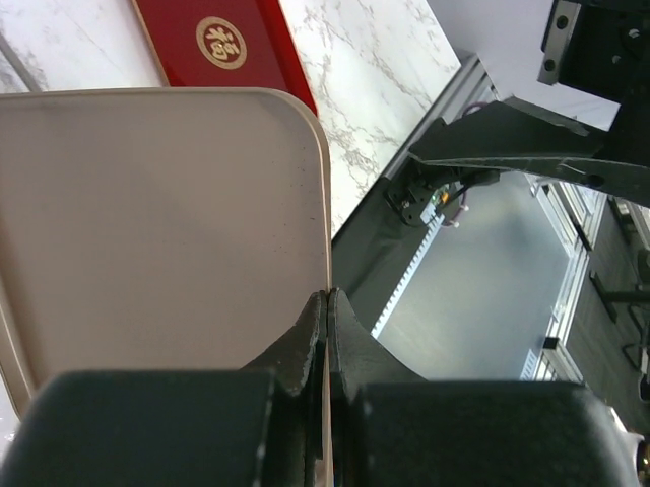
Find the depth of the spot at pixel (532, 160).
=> 7 in.
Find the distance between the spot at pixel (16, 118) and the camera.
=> 6 in.
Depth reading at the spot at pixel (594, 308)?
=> 97 in.
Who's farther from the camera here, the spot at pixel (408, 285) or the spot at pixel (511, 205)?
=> The spot at pixel (511, 205).
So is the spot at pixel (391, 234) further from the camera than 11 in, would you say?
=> Yes.
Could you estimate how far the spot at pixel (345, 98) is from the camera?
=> 21 in.
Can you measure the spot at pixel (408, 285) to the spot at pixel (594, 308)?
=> 97 in.
